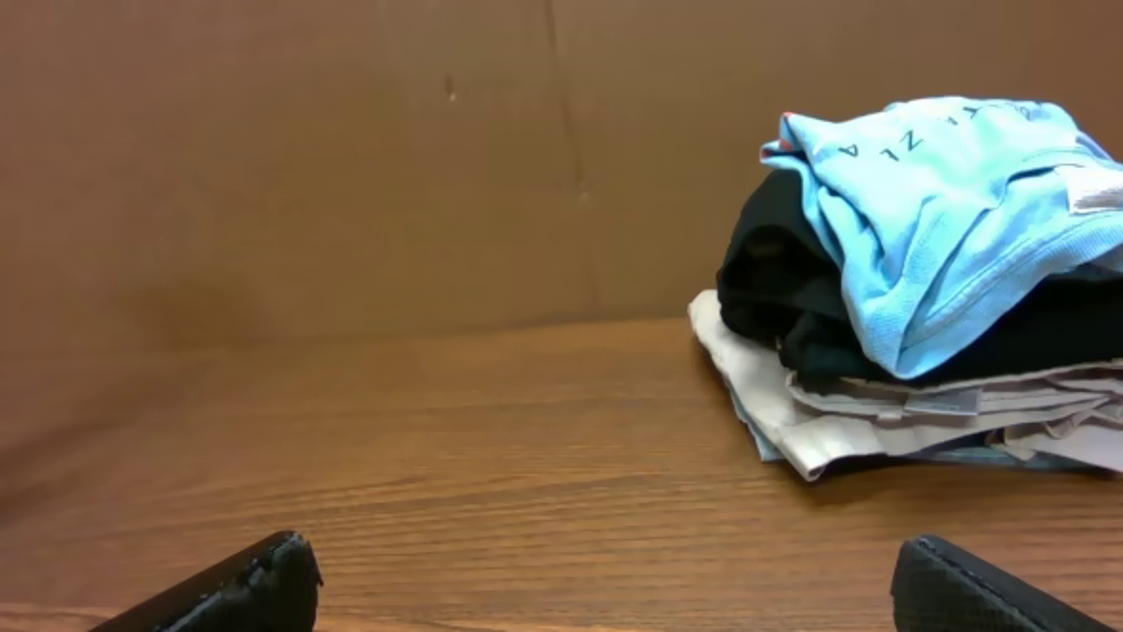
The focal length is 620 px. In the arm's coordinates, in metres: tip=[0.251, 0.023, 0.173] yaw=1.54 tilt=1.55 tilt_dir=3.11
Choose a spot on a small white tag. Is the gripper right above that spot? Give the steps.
Small white tag: at (1097, 187)
Going straight down, the gripper lands: below the picture
Error right in the picture ≈ 0.231 m
Error up in the picture ≈ 0.222 m
Picture right, in the arm's axes = (cos(yaw), sin(yaw)) = (cos(1.54), sin(1.54)) = (0.031, 1.000)
Picture up, in the arm's axes = (-sin(yaw), cos(yaw)) = (-1.000, 0.031)
Move = error right · picture right + error up · picture up = 0.231 · (0.031, 1.000) + 0.222 · (-1.000, 0.031) = (-0.215, 0.238) m
New position = tip + move = (0.251, 0.023) + (-0.215, 0.238) = (0.036, 0.261) m
Distance to move = √((-0.215)² + 0.238²) = 0.321 m
Lined up (within 0.02 m)? 0.321 ≥ 0.02, so no
